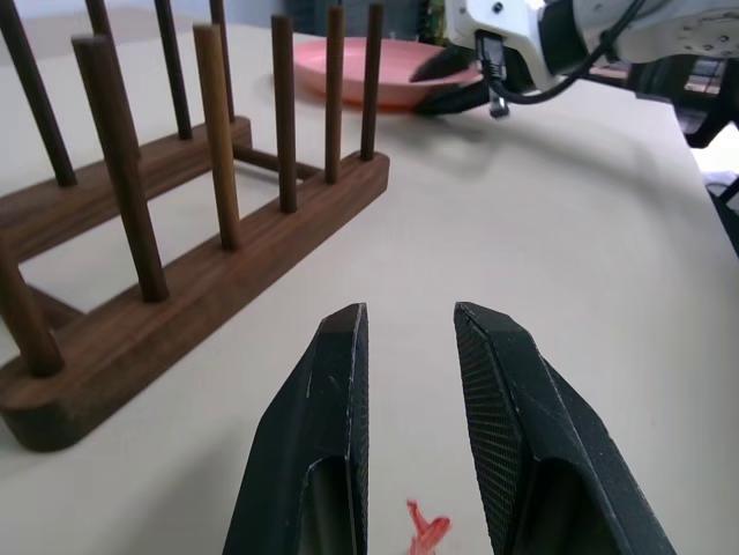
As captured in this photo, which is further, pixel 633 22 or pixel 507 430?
pixel 633 22

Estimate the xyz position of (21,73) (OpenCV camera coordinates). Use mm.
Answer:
(-140, -83, 181)

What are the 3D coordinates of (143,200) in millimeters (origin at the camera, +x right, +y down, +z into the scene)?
(-66, -23, 132)

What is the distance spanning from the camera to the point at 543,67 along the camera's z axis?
30.8cm

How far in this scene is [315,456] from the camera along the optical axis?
2.34 inches

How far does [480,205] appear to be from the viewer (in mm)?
265

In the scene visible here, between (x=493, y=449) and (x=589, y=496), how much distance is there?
17mm

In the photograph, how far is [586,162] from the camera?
13.09 inches

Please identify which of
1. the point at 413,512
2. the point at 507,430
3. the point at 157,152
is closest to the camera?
the point at 507,430

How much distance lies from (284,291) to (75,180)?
123 mm

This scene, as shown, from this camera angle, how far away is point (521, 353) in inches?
2.88

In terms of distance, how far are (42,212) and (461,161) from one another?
242mm

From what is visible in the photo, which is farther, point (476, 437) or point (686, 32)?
point (686, 32)

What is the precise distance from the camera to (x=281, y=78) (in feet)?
0.566

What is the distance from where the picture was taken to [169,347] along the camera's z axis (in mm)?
148

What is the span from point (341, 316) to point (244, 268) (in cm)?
9.5

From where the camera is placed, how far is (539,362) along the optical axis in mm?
71

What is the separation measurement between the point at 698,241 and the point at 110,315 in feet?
0.970

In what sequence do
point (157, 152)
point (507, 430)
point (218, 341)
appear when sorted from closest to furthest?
point (507, 430), point (218, 341), point (157, 152)

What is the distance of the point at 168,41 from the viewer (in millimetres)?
239

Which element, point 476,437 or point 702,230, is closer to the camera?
point 476,437

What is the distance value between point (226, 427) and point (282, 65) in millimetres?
129

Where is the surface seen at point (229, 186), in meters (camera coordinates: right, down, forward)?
(-0.050, -0.034, 0.163)
